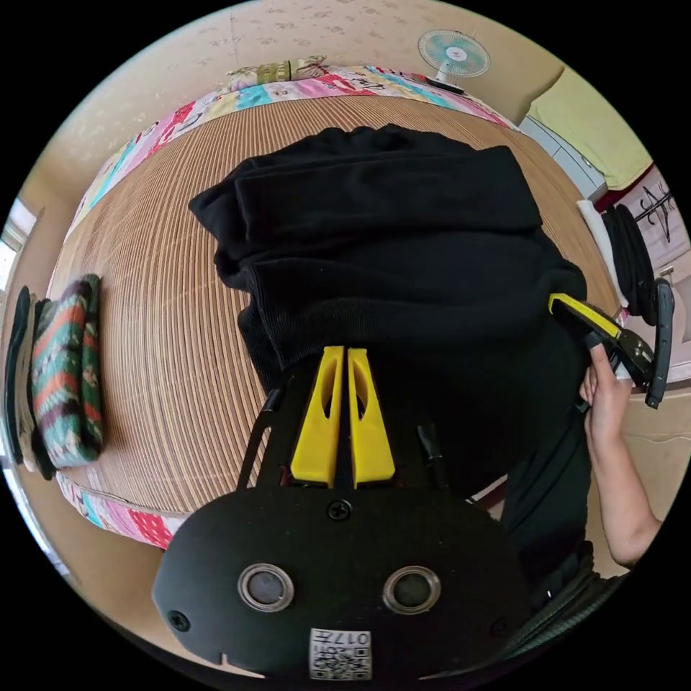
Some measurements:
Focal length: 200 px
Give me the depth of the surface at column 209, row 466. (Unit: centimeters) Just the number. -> 15.5
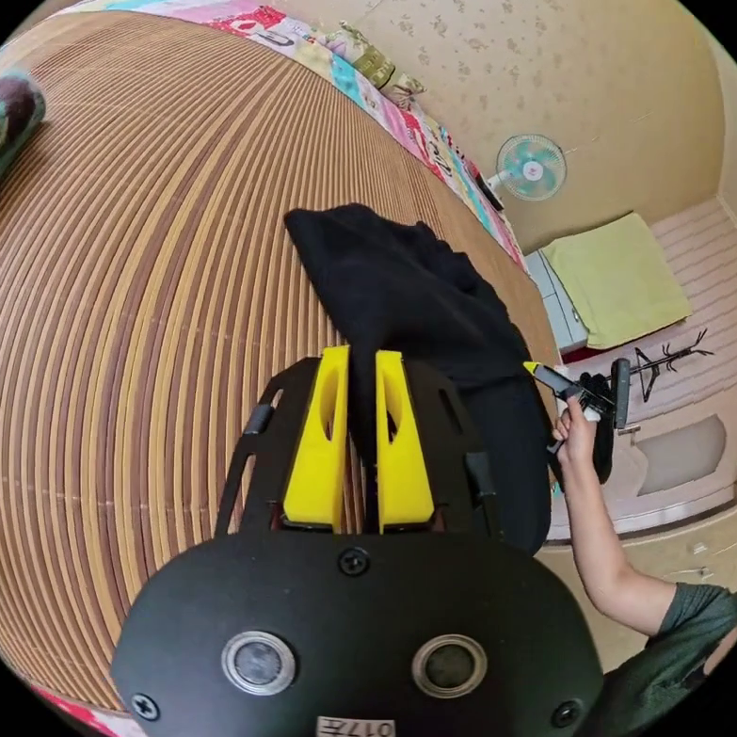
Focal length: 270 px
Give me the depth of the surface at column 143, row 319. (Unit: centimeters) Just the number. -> 10.7
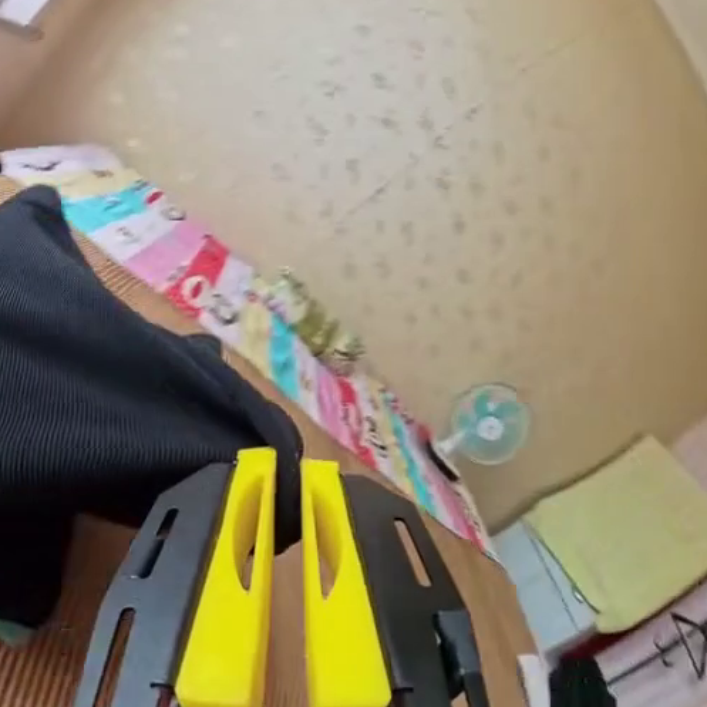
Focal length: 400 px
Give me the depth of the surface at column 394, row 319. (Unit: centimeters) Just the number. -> 166.8
